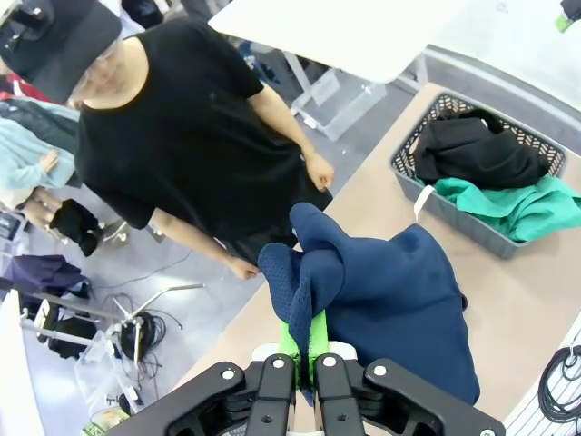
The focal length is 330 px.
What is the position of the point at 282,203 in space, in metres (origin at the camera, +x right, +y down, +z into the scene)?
(-0.024, -0.049, 0.881)

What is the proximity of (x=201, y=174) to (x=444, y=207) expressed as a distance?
500 millimetres

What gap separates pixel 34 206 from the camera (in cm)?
231.6

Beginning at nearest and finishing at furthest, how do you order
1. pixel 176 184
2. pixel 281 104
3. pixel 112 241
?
pixel 176 184 → pixel 281 104 → pixel 112 241

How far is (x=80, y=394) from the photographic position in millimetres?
2002

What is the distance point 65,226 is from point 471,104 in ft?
9.818

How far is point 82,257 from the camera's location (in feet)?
9.032

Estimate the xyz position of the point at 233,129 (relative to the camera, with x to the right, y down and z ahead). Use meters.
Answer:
(-0.126, -0.202, 0.691)

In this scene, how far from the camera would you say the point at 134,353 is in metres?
1.893

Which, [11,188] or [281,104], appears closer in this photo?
[281,104]

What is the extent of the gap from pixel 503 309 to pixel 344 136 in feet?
5.185

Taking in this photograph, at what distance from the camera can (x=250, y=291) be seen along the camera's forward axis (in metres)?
1.781

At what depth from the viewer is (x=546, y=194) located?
1.361 feet

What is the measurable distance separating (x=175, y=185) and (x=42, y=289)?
2342 mm

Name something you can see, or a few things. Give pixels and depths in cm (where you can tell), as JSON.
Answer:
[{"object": "navy garment", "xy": [390, 291]}, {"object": "person", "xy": [192, 127], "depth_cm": 61.7}, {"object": "white strip", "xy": [422, 203], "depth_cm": 55.2}]

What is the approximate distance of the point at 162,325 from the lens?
197.1cm

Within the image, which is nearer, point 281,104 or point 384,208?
point 384,208

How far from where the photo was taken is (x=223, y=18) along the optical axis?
1432 mm
